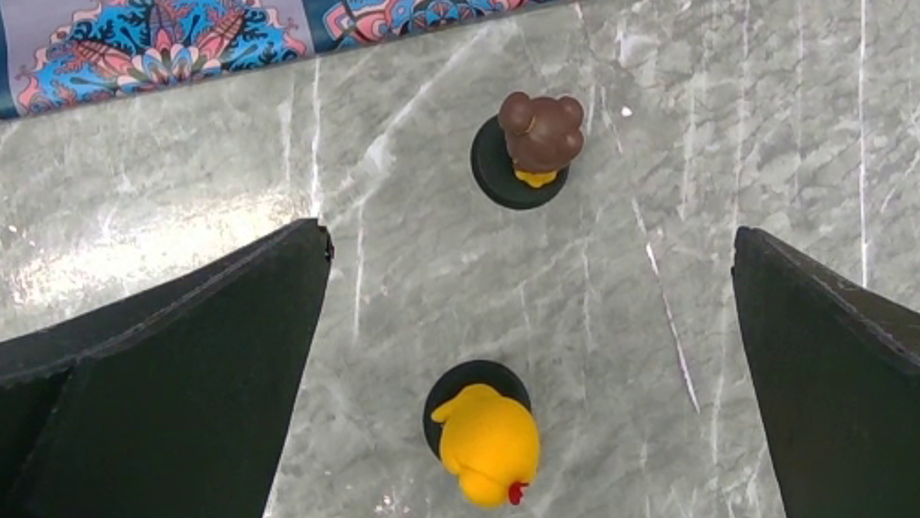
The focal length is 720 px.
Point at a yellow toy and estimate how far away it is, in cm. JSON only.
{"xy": [489, 436], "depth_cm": 26.0}
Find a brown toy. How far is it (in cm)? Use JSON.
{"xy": [526, 149], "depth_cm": 29.2}
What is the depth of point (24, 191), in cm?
28.0
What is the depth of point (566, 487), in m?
0.319
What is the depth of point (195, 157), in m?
0.300
